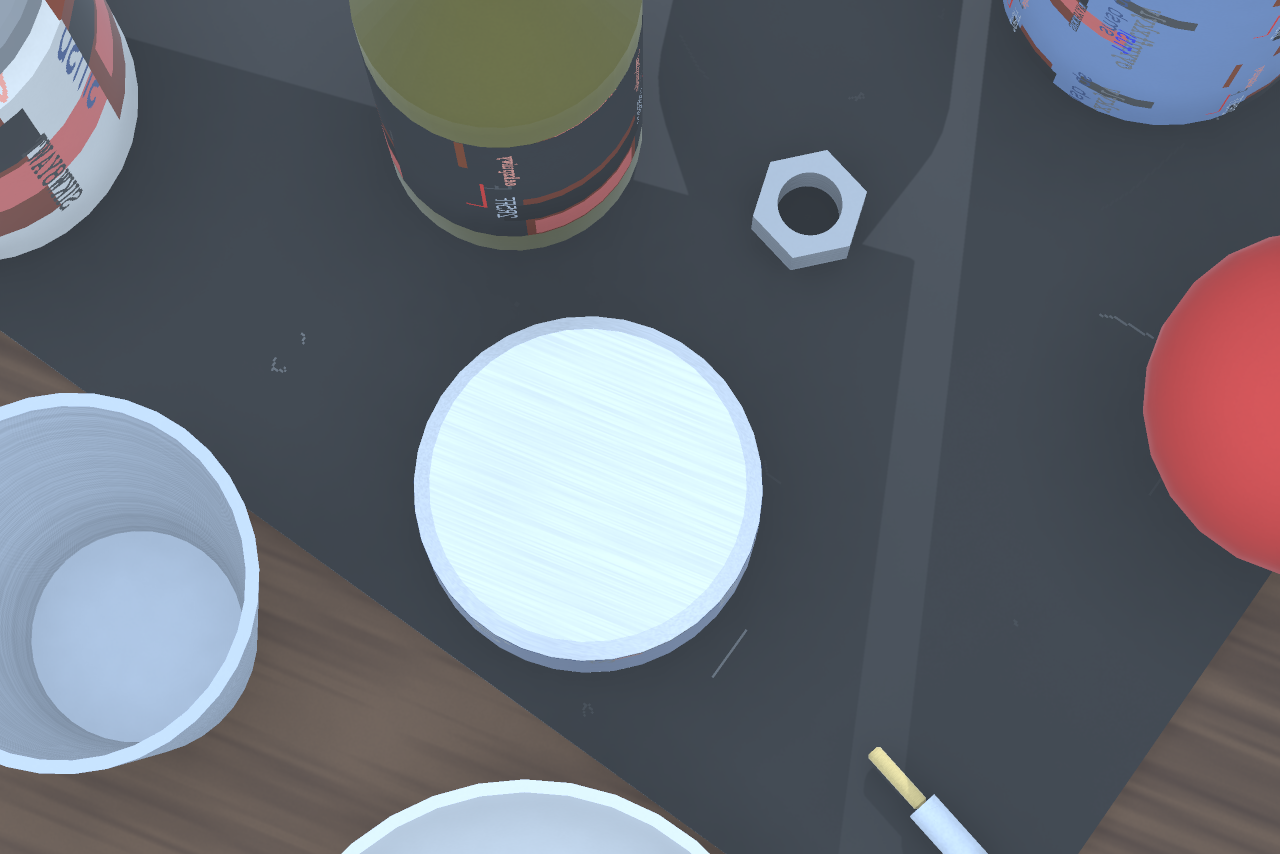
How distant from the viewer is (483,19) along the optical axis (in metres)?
0.683

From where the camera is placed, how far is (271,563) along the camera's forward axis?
80.5cm

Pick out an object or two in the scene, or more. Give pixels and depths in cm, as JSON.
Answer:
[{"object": "nut", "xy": [819, 177], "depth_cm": 81.1}, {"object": "cup", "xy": [116, 585], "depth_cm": 80.0}]

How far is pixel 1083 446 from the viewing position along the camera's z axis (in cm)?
80.8

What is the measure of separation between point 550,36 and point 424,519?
13.8 centimetres

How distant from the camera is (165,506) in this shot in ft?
2.542

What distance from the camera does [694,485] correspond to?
0.771m

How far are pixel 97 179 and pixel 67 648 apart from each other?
118 mm

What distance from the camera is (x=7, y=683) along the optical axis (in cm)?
76.6

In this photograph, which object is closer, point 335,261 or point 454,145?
point 454,145

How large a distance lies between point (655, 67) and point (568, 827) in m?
0.201

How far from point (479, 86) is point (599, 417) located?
0.356 ft

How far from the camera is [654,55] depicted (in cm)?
82.7

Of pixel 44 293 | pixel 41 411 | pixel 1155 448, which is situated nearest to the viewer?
pixel 41 411

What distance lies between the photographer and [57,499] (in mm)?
764

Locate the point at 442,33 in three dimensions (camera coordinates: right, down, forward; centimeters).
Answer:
(-4.3, -8.5, 68.9)

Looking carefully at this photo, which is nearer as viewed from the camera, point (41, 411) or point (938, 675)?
point (41, 411)

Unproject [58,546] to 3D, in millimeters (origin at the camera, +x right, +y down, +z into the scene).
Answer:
(-144, 30, 790)
